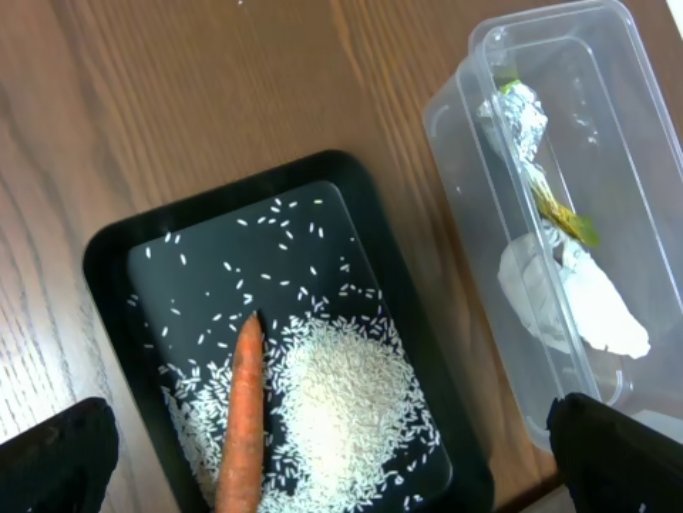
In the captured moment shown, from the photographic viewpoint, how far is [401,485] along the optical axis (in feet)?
1.084

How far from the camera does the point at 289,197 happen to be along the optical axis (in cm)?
33.0

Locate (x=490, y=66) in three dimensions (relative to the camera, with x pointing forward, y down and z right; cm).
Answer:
(30.6, -12.5, 9.8)

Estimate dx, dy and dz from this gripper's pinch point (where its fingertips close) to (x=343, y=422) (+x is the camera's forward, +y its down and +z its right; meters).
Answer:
(0.229, 0.082, 0.005)

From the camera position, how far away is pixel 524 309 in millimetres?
318

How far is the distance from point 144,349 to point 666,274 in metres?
0.371

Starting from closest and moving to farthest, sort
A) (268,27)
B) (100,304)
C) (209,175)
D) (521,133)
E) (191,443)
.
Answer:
1. (100,304)
2. (191,443)
3. (209,175)
4. (268,27)
5. (521,133)

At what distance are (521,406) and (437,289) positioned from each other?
0.372 feet

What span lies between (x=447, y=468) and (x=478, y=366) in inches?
3.08

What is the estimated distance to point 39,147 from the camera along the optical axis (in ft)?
0.950

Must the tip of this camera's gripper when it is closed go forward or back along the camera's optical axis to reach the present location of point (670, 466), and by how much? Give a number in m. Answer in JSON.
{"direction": "back", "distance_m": 0.030}

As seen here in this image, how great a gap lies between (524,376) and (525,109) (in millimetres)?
209

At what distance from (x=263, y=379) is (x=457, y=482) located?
16.3 cm

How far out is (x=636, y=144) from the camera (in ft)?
1.093

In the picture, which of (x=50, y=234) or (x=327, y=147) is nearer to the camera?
(x=50, y=234)

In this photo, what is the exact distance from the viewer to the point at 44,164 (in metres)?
0.289

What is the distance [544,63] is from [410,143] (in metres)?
0.118

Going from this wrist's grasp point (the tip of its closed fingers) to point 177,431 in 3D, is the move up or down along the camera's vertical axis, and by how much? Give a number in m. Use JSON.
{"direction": "down", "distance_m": 0.079}

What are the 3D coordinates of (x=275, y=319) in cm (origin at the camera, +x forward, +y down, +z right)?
(31.8, 4.4, -4.6)

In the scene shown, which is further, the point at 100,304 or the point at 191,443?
the point at 191,443

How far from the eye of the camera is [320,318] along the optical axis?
1.073ft

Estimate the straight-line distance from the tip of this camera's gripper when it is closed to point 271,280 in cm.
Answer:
23.1

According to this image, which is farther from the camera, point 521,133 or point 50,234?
point 521,133

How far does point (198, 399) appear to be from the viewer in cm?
30.0

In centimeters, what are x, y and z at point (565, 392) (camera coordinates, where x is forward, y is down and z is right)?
(30.2, 8.8, 14.5)

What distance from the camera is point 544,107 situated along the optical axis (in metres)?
0.382

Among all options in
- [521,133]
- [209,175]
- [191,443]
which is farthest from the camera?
[521,133]
